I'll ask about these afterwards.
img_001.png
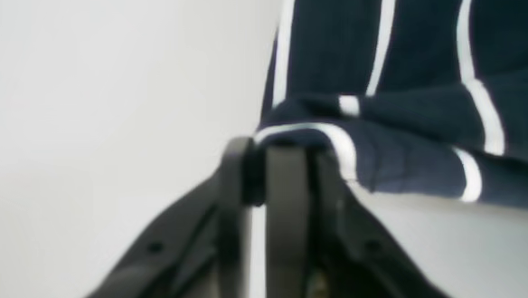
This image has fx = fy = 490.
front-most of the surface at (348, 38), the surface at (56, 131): The surface at (348, 38)
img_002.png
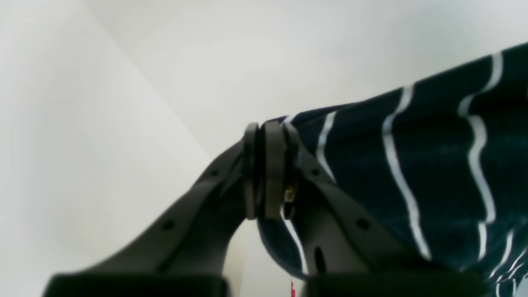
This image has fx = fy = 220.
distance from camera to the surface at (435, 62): 46.3 centimetres
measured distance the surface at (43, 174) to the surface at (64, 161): 3.6 centimetres
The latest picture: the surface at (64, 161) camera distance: 40.4 centimetres
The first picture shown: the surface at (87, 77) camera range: 23.6 centimetres
